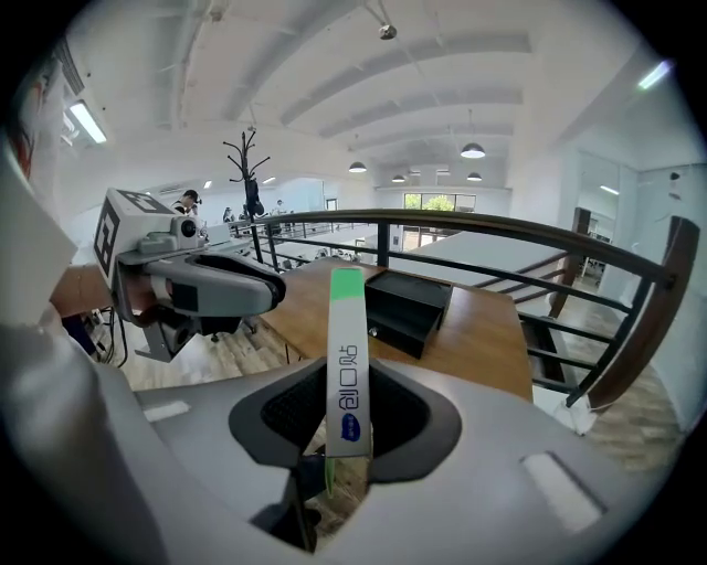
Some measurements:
Operator: How do the container at 408,310 and the package at 348,365 compare, which is closer to the camera? Answer in JSON.
Robot: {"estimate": "package"}
Operator: how far between the container at 408,310 and the package at 348,365
Give it in cm. Answer in JSON.
Robot: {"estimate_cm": 38.3}
Operator: How far off is the point at 358,150 from the point at 256,237, in cm? Answer in JSON.
Robot: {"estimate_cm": 524.4}
